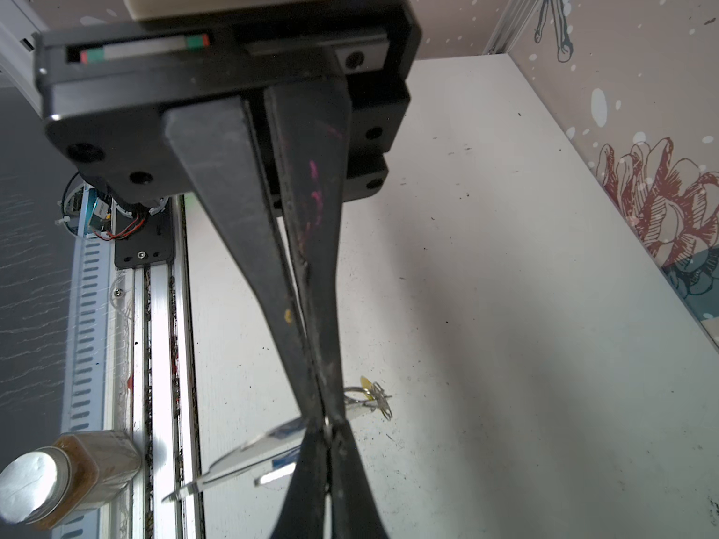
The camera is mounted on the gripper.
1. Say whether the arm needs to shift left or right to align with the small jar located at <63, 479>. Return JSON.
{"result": "left"}
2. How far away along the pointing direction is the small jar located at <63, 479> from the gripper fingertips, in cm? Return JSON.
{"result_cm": 7.5}
